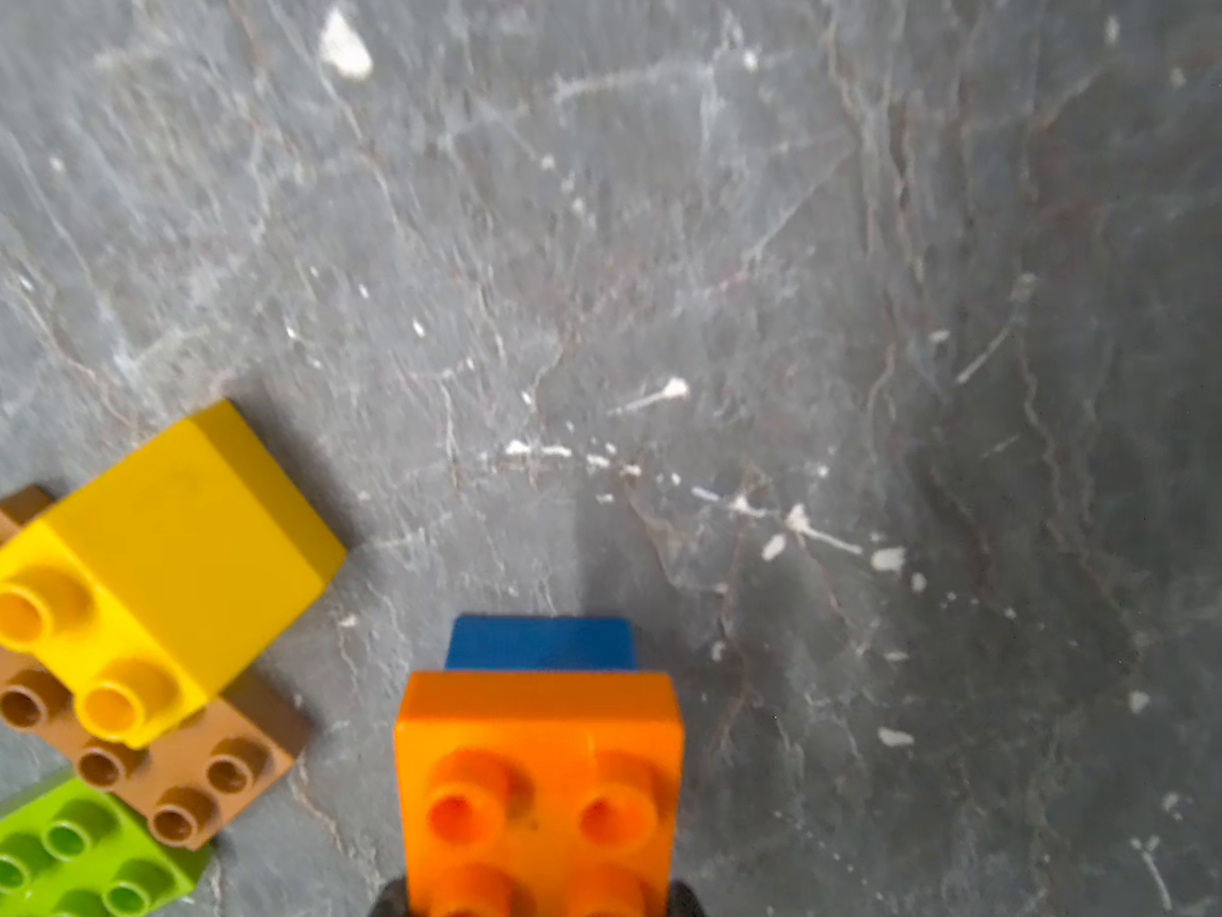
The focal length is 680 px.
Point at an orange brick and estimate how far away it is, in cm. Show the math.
Position in the image: (535, 759)
Edges: (411, 901), (665, 901)
Size in pixels = 665 - 411 = 254 px
Real size ≈ 3.0 cm
Depth = focal length · real size / size in pixels = 680 · 3.0 / 254 = 8.0 cm
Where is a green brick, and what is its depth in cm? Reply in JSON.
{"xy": [56, 868], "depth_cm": 13.6}
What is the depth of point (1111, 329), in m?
0.104
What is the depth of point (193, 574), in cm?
9.7
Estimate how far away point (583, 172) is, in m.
0.098
